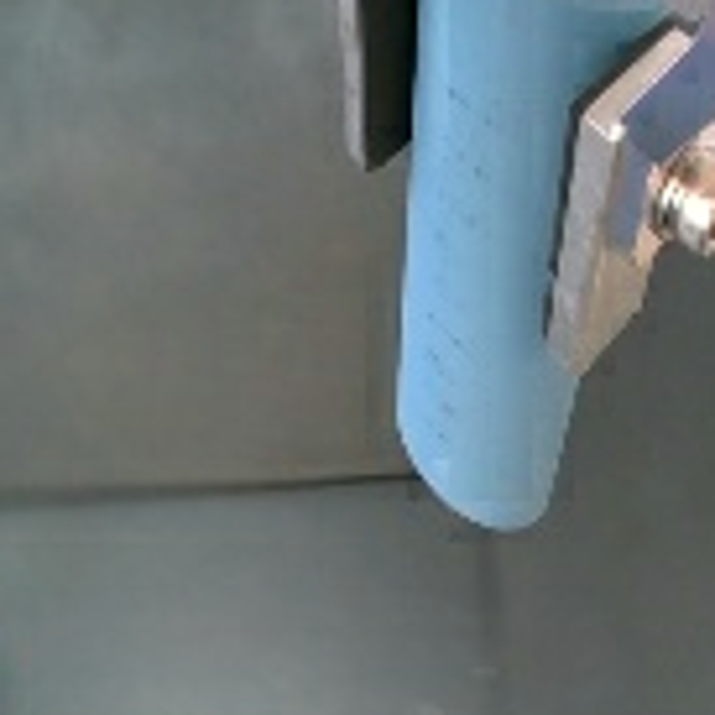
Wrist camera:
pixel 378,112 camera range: 15 cm.
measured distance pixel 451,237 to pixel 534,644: 30 cm.
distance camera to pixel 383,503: 48 cm.
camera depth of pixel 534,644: 41 cm.
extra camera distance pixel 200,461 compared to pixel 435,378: 31 cm.
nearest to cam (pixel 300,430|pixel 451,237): Pixel 451,237.
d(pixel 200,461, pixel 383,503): 11 cm.
